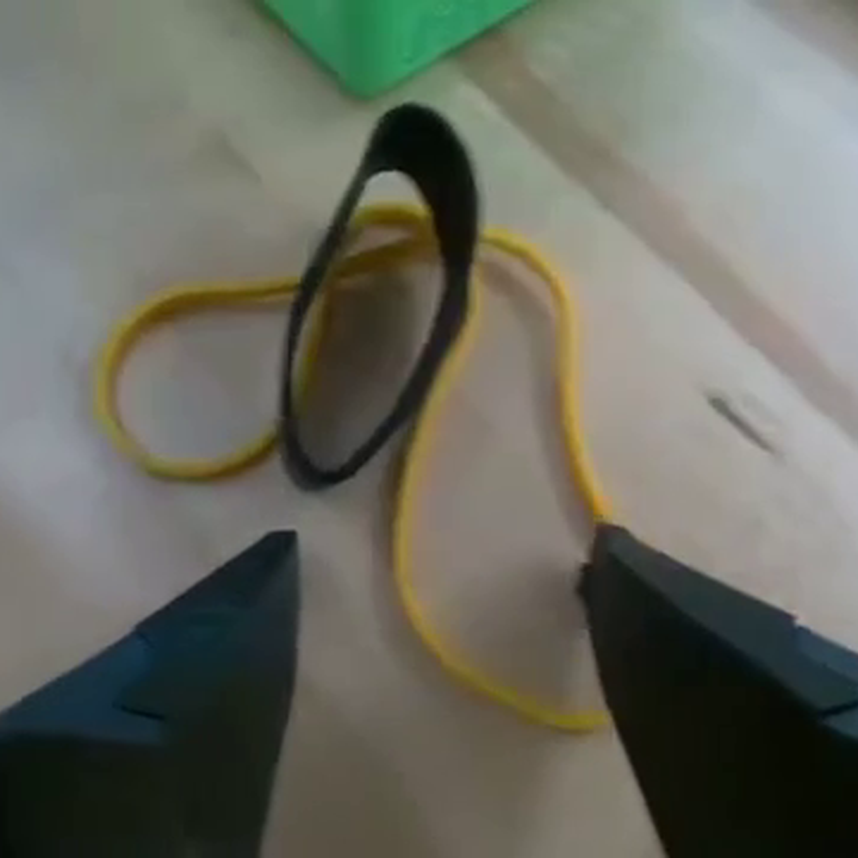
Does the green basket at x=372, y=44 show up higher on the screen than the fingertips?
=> Yes.
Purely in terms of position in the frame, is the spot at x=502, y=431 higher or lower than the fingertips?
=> Higher.
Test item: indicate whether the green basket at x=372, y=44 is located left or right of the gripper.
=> Left.
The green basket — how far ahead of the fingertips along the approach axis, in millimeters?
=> Roughly 47 mm.
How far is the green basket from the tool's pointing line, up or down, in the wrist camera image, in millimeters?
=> Up: 71 mm.
